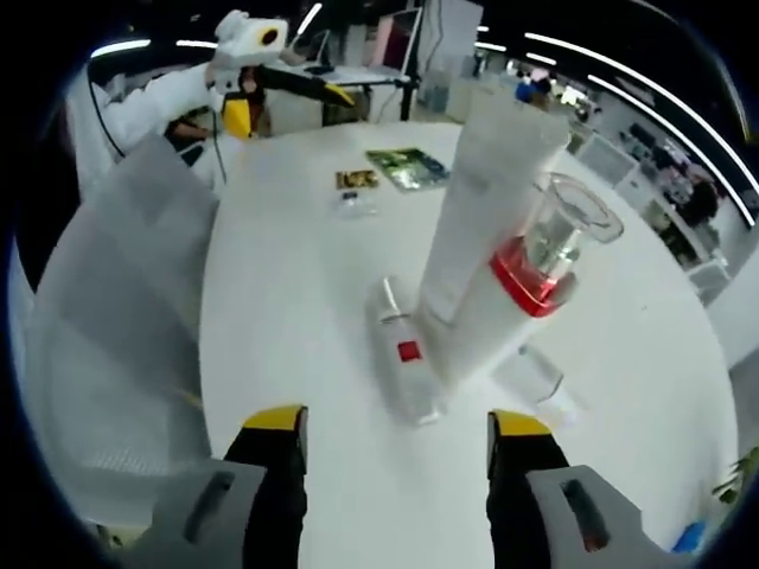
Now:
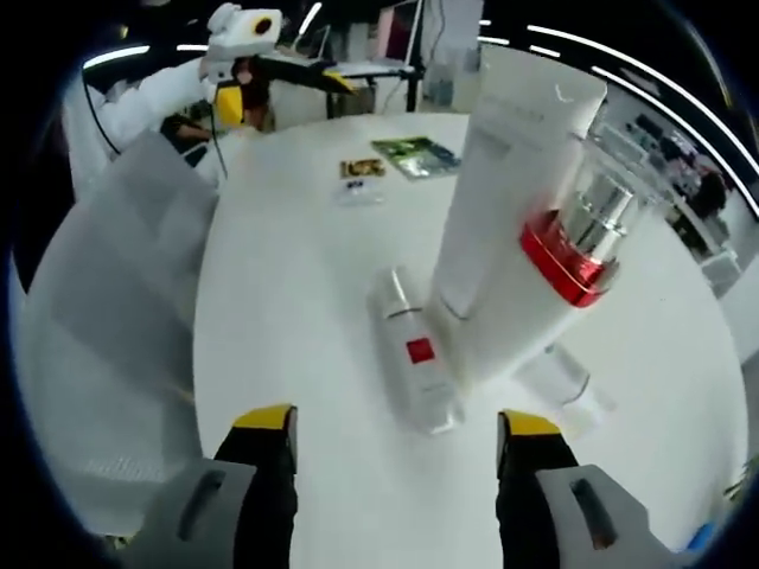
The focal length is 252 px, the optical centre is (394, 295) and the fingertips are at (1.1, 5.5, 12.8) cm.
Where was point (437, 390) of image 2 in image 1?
[424, 387]
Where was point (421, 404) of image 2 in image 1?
[410, 399]
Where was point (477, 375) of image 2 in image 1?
[459, 373]
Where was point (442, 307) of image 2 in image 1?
[429, 314]
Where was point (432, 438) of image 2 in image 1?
[419, 429]
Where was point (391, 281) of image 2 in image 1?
[384, 289]
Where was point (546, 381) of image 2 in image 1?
[522, 380]
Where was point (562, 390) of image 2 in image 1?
[538, 389]
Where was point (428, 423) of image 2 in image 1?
[417, 416]
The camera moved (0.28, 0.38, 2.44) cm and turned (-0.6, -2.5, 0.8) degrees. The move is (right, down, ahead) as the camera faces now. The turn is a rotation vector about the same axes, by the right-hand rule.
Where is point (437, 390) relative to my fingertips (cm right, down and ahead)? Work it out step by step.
Match in image 1: (424, 387)
Lens distortion: small
With the camera's turn undone = (424, 387) rotated by (0.6, 2.5, -0.8) degrees = (436, 384)
Shift in y = 384 - 390 = -6 px, too small to triangulate
Estimated depth ≈ 14.1 cm
Right of the camera ≈ 2.6 cm
Down from the camera ≈ 5.7 cm
Offset = (right, down, depth) - fingertips = (2.6, 5.7, 14.1) - (1.1, 5.5, 12.8) = (1.5, 0.2, 1.3) cm
Is that point where the fingertips would close? maybe
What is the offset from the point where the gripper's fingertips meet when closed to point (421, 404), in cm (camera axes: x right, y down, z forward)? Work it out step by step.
Match in image 1: (410, 399)
Lens distortion: small
With the camera's turn undone = (410, 399) rotated by (0.6, 2.5, -0.8) degrees = (422, 396)
Shift in y = 396 - 404 = -8 px, too small to triangulate
Estimated depth ≈ 13.9 cm
Right of the camera ≈ 1.6 cm
Down from the camera ≈ 6.5 cm
Offset = (right, down, depth) - fingertips = (1.6, 6.5, 13.9) - (1.1, 5.5, 12.8) = (0.5, 1.0, 1.1) cm
Is that point where the fingertips would close? maybe
